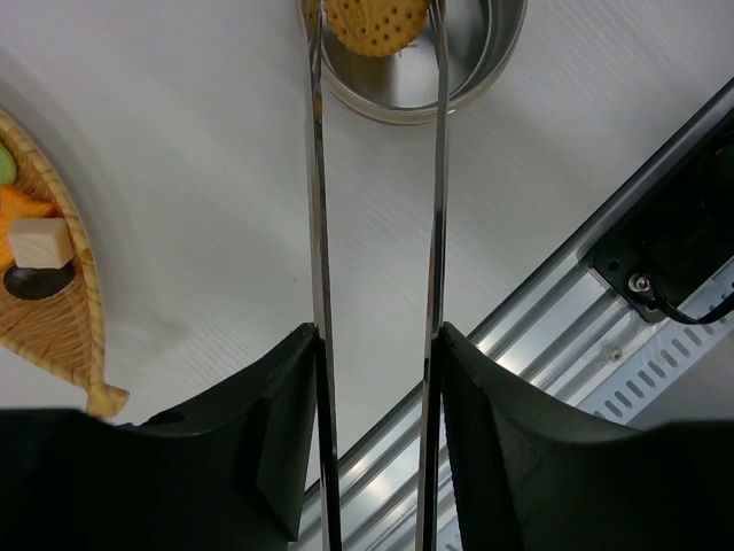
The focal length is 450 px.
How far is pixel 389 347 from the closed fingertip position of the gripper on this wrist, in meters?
0.166

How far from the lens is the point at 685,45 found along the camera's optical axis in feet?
0.895

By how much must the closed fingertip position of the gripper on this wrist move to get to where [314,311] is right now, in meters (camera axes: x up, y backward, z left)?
(-0.004, -0.148, 0.039)

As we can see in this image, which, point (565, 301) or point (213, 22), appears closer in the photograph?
point (213, 22)

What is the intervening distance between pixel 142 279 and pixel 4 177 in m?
0.095

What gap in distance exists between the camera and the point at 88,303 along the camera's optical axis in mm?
260

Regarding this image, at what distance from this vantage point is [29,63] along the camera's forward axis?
26.4 cm

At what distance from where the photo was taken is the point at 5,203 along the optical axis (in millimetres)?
260

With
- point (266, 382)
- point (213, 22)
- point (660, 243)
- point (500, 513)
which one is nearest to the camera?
point (500, 513)

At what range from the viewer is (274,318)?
1.000 feet

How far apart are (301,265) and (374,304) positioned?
0.056 m

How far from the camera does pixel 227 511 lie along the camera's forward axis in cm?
6.5

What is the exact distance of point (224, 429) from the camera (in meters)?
0.064

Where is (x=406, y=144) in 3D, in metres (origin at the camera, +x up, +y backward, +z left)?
(0.083, -0.281, -0.021)

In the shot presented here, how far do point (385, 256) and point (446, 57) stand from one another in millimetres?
125

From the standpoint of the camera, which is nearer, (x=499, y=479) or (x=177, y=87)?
(x=499, y=479)

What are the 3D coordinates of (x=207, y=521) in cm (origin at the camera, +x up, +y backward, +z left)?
(-3.4, -6.1, 2.3)

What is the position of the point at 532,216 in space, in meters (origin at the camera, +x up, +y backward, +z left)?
(0.039, -0.295, -0.105)

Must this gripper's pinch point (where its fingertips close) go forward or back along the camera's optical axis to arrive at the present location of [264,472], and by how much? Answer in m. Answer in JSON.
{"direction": "back", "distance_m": 0.069}

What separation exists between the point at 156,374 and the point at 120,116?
0.172m

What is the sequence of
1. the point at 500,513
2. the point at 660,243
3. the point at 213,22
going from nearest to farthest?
the point at 500,513
the point at 213,22
the point at 660,243

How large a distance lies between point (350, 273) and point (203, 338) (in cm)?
11.1

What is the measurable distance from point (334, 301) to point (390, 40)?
6.56 inches

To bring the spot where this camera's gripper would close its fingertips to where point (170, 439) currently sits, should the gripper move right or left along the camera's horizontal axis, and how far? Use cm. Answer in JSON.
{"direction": "left", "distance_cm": 2.2}

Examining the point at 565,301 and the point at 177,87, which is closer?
the point at 177,87

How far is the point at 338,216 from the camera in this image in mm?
290

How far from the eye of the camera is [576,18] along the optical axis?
26.7 cm
